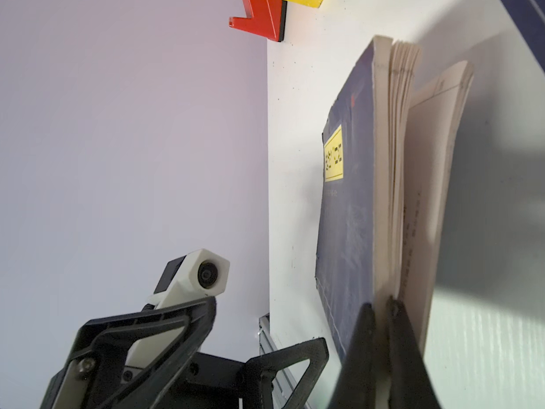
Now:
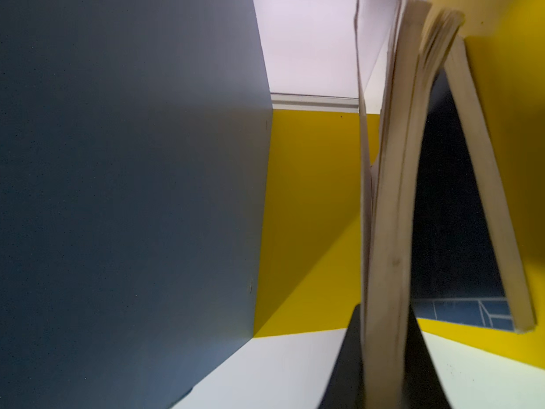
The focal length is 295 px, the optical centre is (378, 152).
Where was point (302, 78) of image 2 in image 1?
out of view
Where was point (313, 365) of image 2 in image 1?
[206, 161]
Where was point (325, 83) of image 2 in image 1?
out of view
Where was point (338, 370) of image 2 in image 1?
on the gripper
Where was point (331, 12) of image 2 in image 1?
out of view
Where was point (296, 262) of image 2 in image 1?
out of view
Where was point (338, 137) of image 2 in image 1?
out of view
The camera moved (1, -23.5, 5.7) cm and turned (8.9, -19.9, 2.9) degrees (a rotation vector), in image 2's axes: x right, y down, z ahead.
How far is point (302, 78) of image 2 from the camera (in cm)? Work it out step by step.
Match in image 1: out of view, so can't triangulate
Depth ≈ 54.8 cm
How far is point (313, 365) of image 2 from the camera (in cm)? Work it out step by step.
Match in image 1: (206, 161)
Lens distortion: small, but non-square pixels can throw off triangulation
Depth ≈ 51.3 cm
